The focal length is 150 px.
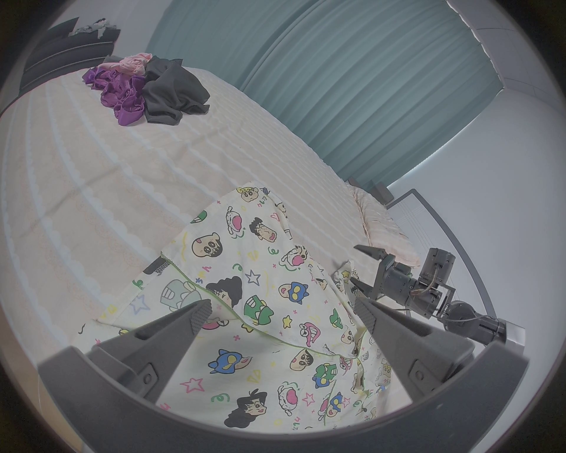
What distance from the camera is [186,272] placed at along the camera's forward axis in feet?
0.576

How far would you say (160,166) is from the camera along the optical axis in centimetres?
22.4

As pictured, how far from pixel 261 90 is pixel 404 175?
64.15 inches

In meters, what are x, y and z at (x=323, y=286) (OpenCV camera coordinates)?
(0.090, 0.131, 0.314)

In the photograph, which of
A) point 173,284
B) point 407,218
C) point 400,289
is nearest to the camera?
point 173,284

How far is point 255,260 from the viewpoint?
255 millimetres

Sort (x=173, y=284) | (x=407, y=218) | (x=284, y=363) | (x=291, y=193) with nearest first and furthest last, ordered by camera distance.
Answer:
(x=173, y=284) < (x=284, y=363) < (x=291, y=193) < (x=407, y=218)

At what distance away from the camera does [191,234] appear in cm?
20.6

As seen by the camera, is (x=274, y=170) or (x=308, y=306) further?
(x=274, y=170)

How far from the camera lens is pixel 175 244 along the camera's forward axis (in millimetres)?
183

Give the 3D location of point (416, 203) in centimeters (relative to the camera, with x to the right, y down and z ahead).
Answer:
(108.0, -17.9, 96.6)

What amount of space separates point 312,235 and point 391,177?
1.556 meters

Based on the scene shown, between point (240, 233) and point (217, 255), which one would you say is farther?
point (240, 233)

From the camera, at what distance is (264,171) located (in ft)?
1.460

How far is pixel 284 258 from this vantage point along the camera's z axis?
0.950 ft

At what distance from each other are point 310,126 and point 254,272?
142.8cm

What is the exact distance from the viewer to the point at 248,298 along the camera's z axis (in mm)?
209

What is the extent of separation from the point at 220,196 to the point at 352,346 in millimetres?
421

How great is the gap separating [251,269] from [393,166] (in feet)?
5.804

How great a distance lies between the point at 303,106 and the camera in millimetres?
1128

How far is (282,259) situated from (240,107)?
0.816 meters

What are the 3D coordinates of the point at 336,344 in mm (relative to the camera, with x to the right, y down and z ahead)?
(109, 234, 246)

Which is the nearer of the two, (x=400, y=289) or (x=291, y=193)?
(x=400, y=289)
